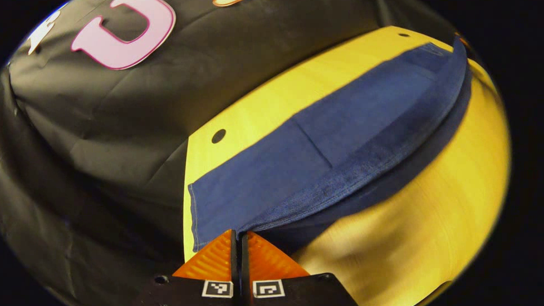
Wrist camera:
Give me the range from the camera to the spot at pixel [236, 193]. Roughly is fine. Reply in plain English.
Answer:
It's about 32 centimetres away.
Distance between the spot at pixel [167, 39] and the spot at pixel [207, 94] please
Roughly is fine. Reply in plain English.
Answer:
I get 25 centimetres.
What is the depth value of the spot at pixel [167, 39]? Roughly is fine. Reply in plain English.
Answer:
Around 33 centimetres.
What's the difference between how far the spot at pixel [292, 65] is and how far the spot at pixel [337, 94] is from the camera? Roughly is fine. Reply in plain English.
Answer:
Depth difference is 20 centimetres.
